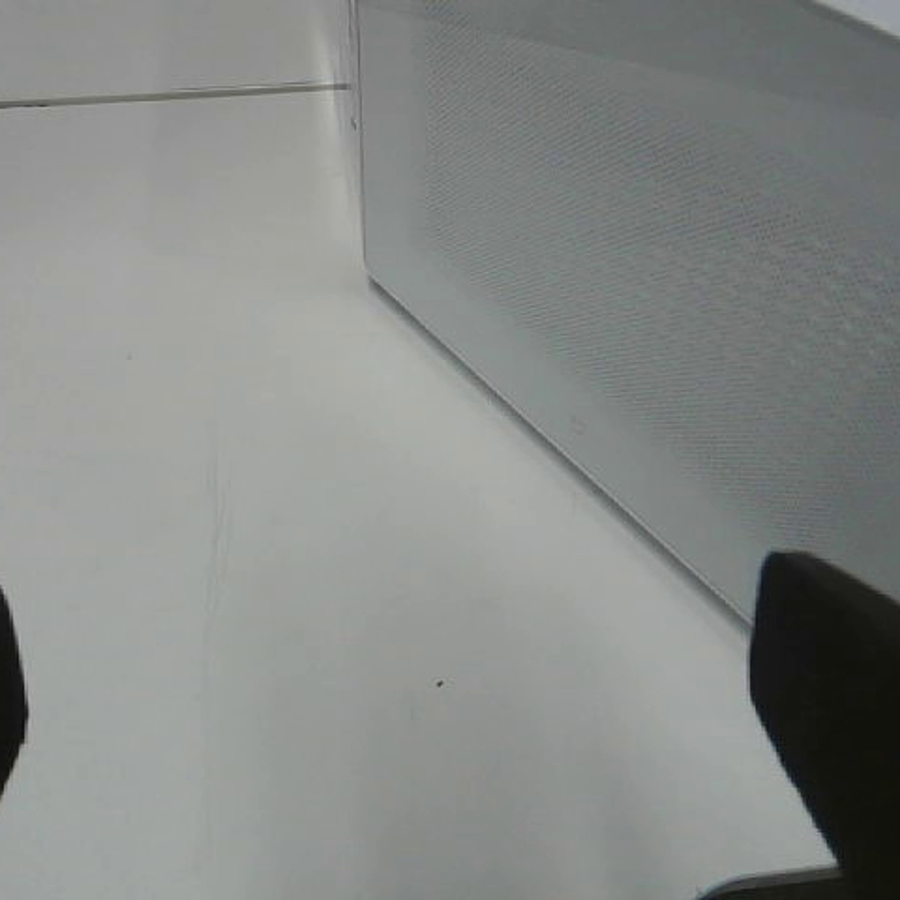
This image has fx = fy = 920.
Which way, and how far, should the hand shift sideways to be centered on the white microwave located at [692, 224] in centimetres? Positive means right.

10.6

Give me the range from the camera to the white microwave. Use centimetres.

31.7

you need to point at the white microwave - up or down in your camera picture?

up

